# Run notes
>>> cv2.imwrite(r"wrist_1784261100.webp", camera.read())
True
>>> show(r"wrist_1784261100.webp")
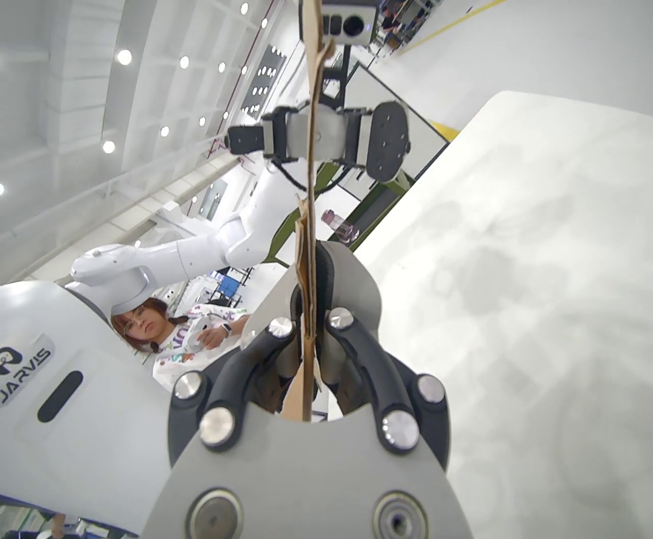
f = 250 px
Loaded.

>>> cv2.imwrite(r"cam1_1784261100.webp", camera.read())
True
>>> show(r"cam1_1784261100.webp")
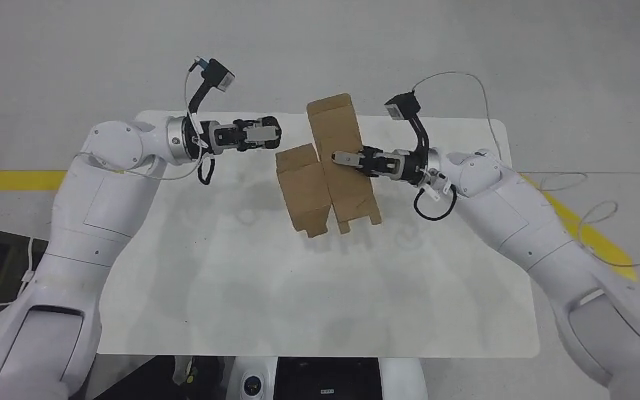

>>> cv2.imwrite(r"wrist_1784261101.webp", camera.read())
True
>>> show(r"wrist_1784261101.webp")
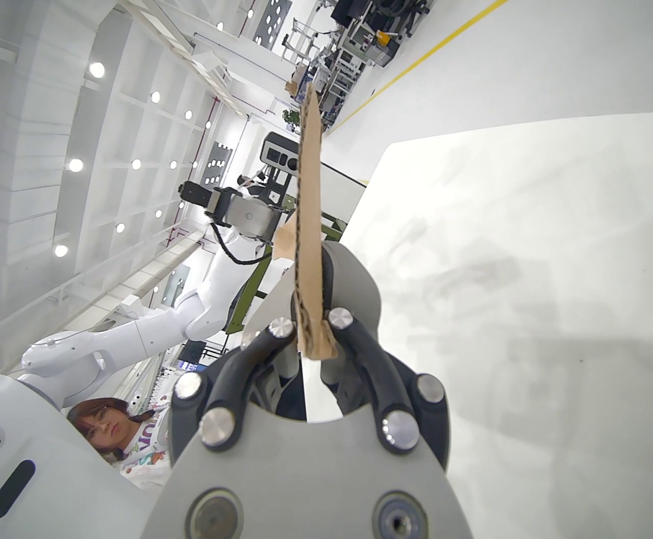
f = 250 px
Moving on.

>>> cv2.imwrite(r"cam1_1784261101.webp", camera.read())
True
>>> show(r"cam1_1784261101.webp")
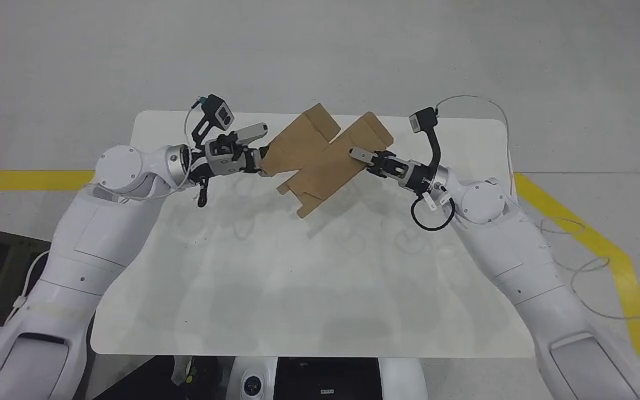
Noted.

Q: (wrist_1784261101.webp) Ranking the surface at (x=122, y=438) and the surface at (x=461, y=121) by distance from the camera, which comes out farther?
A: surface at (x=461, y=121)
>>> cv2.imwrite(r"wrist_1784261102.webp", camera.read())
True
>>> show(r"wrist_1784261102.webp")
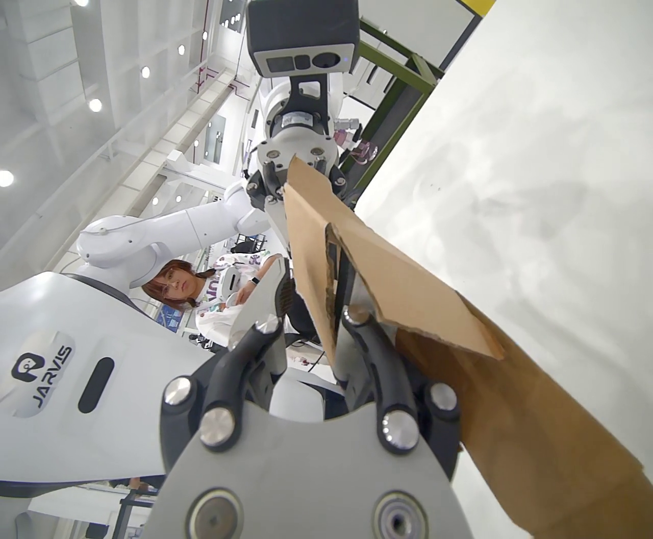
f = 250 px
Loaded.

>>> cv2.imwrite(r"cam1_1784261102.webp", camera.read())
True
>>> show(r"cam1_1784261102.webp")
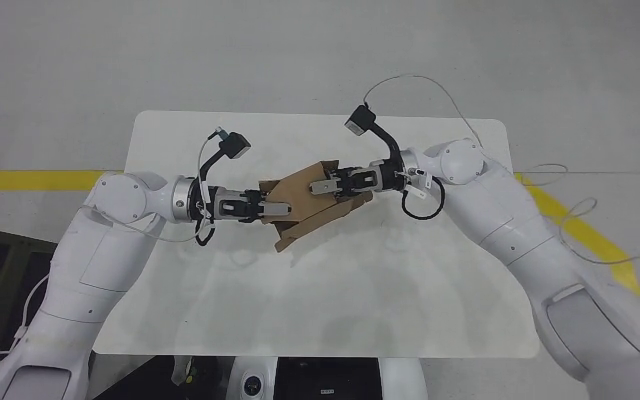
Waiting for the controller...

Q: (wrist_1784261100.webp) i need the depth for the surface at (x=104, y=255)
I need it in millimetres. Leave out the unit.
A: 457
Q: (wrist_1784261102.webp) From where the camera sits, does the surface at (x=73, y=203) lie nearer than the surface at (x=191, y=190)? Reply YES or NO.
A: YES
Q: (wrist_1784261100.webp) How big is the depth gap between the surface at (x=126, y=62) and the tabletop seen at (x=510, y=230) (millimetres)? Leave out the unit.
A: 3279
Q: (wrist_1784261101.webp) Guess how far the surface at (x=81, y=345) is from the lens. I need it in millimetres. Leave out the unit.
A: 438
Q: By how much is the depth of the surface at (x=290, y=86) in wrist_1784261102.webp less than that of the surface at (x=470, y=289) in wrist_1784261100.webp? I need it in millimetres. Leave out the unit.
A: 83
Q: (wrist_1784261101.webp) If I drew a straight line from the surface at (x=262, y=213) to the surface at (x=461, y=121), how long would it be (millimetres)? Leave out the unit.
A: 1560
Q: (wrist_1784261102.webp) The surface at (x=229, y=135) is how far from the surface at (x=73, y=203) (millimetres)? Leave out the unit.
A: 3306
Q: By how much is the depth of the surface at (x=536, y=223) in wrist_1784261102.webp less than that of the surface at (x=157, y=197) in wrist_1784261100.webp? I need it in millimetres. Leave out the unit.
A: 5350
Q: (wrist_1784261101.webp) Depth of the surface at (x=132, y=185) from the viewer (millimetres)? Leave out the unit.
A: 4959
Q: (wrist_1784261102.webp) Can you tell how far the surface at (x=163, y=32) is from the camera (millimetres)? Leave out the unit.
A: 4451
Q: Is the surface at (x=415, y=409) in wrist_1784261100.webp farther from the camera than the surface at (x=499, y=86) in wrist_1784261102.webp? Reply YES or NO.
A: NO
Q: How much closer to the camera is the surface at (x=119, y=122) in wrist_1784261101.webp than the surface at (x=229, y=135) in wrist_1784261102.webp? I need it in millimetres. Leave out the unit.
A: 1582
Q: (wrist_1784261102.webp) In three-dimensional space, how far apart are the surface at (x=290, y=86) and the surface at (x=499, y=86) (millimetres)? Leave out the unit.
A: 285
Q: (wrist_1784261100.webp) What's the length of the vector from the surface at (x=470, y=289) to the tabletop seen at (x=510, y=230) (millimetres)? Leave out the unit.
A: 90
